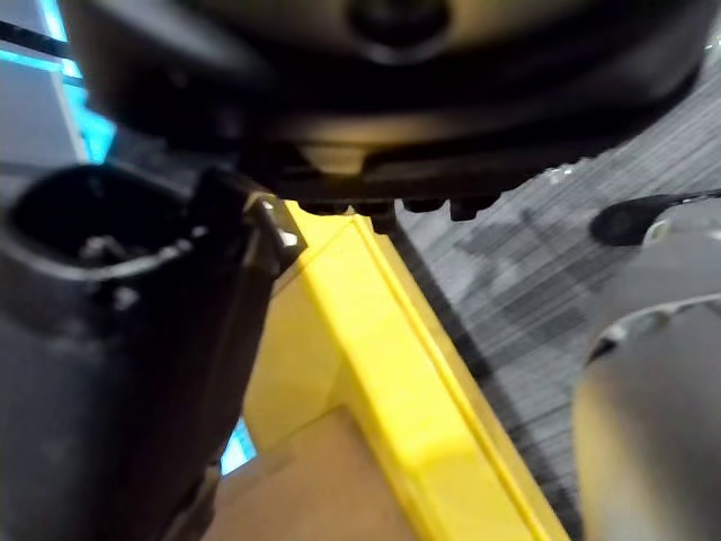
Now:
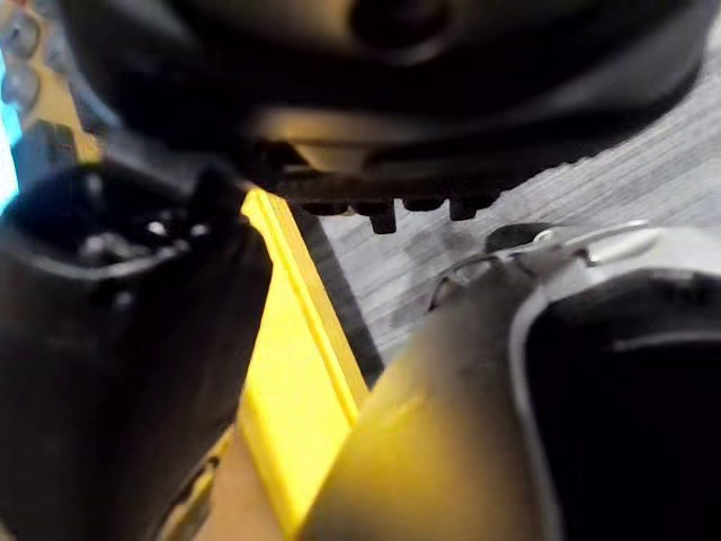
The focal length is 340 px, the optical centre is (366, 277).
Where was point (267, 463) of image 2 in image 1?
[400, 487]
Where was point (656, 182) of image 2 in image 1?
out of view
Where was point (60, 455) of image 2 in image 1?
on the gripper
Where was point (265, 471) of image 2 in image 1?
[399, 495]
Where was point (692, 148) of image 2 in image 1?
out of view
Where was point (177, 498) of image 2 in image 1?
on the gripper
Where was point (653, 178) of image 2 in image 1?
out of view
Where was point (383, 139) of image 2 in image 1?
on the gripper
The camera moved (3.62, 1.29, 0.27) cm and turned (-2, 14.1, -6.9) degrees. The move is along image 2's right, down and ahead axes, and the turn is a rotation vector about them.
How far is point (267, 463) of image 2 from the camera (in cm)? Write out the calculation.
Match in image 1: (400, 487)
Lens distortion: small
With the camera's turn undone = (400, 487) rotated by (2, -14.1, 6.9) degrees = (291, 471)
Disparity in x = 291 - 267 = 24 px
Pixels from centre = 291 - 366 = -75 px
Depth = (focal length * move right - pixels from centre * move ahead) / disparity = (340 * 3.62 - (-75) * 0.27) / 24 = (1230.8 - (-20.25)) / 24 = 1251.05 / 24 = 52.1 cm
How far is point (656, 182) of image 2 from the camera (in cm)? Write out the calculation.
Match in image 1: out of view, so can't triangulate
Depth: about 51.8 cm
